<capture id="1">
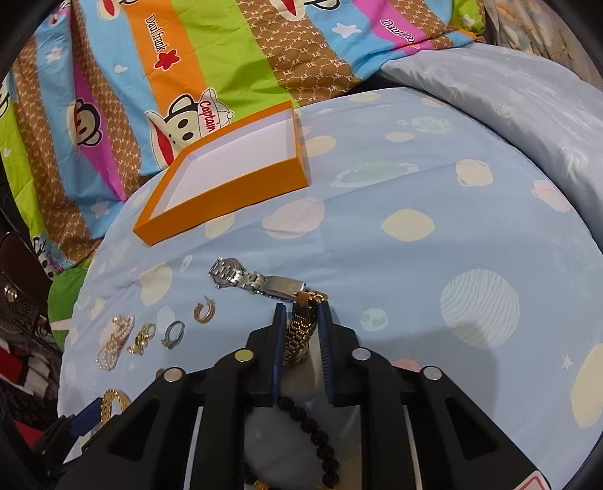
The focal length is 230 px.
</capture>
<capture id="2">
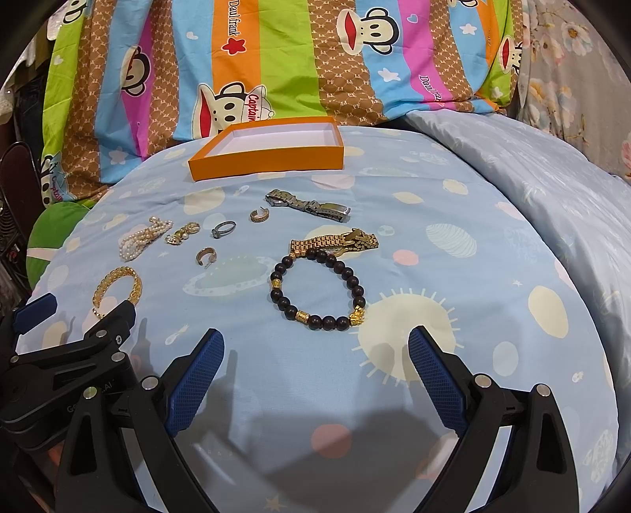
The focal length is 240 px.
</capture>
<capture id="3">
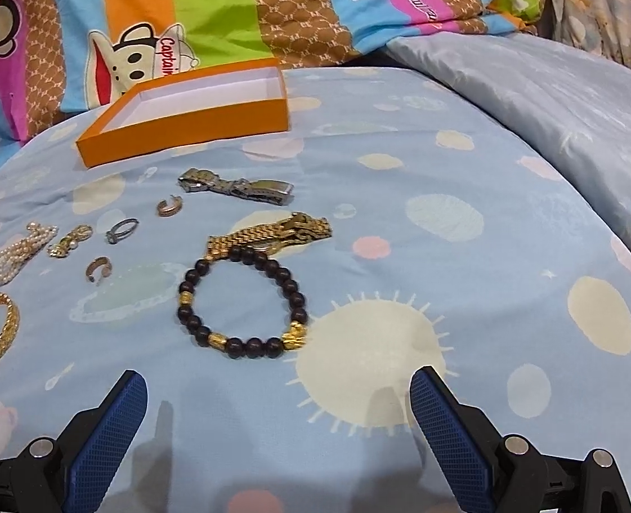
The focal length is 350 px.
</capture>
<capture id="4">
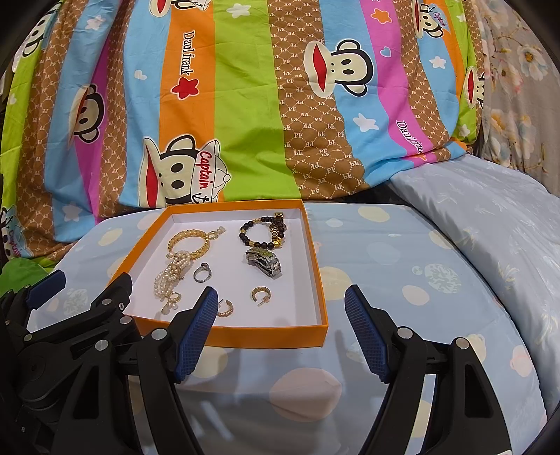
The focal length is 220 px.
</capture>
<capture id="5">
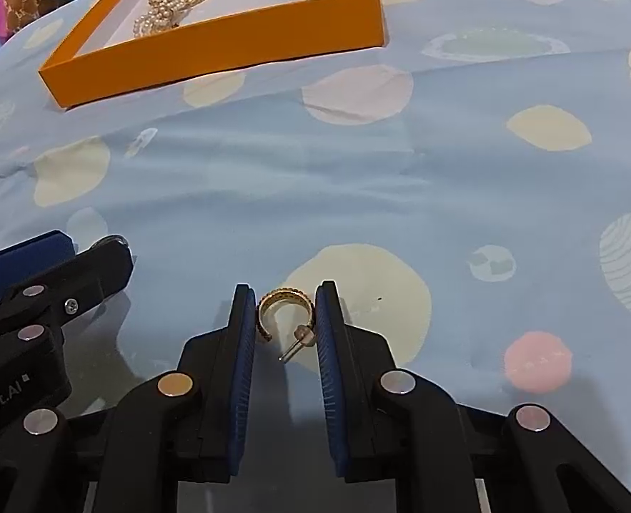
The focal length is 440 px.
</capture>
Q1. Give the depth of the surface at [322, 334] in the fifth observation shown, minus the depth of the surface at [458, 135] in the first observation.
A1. -0.077 m

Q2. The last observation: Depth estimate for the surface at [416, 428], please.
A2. 0.073 m

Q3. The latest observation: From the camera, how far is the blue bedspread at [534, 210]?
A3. 0.137 m

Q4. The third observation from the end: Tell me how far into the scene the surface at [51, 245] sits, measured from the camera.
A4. 0.207 m

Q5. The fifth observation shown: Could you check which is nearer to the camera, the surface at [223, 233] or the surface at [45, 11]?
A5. the surface at [223, 233]

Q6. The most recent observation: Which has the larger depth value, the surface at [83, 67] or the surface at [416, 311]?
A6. the surface at [83, 67]

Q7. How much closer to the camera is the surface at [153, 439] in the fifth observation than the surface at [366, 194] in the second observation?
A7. 0.181 m

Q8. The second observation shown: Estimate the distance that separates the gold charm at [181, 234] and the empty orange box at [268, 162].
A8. 0.145 m

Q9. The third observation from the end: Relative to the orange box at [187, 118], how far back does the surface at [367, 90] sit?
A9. 0.109 m

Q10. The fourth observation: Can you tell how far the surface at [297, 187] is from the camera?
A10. 0.437 m

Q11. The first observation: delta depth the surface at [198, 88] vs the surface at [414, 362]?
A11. 0.307 m

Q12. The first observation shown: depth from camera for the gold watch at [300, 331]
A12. 0.122 m

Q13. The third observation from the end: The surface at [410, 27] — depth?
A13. 0.535 m

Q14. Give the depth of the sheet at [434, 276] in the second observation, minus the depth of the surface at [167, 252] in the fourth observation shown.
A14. -0.096 m

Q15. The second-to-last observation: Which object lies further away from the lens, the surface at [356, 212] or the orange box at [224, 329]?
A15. the surface at [356, 212]

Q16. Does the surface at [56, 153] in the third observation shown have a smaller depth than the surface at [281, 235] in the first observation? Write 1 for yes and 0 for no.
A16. 0

